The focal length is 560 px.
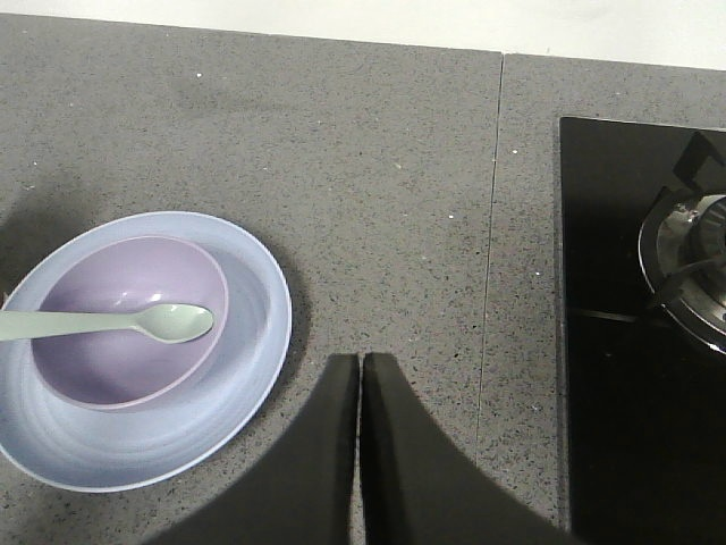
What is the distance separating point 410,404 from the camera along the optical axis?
0.09 m

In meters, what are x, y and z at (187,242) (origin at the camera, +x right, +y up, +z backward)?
(-0.128, 0.008, -0.414)

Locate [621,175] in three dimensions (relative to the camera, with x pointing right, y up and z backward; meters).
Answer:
(0.234, 0.071, -0.513)

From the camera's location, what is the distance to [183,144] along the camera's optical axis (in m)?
0.56

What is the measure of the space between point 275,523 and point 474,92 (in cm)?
58.1

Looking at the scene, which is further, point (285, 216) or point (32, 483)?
point (285, 216)

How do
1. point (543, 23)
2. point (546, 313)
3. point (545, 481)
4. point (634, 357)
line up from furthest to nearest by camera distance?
point (543, 23) > point (546, 313) > point (634, 357) > point (545, 481)

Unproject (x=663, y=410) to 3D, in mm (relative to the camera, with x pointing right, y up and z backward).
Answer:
(204, -107, -386)

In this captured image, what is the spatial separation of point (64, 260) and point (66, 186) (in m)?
0.12

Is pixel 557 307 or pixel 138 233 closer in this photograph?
pixel 557 307

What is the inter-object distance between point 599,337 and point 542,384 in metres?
0.06

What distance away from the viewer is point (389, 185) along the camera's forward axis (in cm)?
52.0

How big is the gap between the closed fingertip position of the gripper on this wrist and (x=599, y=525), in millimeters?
301

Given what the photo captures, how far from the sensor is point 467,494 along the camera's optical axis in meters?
0.07

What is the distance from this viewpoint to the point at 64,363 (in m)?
0.38

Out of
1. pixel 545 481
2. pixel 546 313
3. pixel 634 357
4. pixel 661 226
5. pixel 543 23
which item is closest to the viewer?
pixel 545 481

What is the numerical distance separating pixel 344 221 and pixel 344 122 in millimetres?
131

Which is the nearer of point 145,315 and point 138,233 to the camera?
point 145,315

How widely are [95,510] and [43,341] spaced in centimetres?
11.6

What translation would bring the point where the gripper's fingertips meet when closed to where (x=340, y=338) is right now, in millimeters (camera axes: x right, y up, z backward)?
(-17, -35, -310)

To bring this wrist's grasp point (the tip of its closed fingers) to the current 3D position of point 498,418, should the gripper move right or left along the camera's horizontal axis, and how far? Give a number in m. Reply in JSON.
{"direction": "right", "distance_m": 0.094}

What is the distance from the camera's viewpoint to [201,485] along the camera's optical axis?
14.69 inches

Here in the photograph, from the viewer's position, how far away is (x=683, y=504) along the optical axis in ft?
1.15

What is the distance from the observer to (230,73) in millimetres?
628

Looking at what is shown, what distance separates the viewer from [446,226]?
490 mm

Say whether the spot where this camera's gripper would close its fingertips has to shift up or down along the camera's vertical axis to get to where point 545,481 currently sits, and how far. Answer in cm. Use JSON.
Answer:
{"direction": "down", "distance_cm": 11.8}

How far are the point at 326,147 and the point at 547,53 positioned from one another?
272 mm
